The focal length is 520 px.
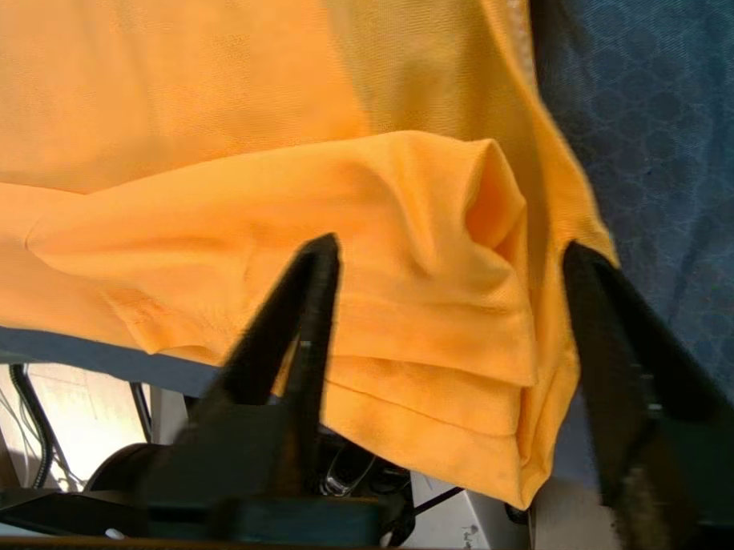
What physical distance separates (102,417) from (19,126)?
1.330 m

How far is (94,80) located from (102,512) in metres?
0.383

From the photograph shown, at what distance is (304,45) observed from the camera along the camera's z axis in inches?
5.72

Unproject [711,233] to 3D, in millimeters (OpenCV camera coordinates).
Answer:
(86, -10, 123)

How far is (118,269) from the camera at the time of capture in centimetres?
17.3

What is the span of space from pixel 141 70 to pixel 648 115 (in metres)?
0.152

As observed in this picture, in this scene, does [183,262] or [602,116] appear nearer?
[602,116]

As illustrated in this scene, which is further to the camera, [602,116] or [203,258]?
[203,258]

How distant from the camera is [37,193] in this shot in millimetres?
208

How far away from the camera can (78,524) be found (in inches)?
16.87

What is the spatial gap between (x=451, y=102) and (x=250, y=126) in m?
0.066

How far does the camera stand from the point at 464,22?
0.123m

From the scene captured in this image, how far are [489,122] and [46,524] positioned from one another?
0.481 metres

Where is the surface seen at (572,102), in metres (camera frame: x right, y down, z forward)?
(0.050, -0.042, 0.123)

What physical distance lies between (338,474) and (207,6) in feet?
1.217

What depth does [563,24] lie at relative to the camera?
0.384 feet

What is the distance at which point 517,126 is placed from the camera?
0.126 metres

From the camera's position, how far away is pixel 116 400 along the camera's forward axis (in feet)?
4.259

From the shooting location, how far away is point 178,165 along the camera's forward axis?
0.183 metres

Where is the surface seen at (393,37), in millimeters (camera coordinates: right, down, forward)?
(7, -61, 131)
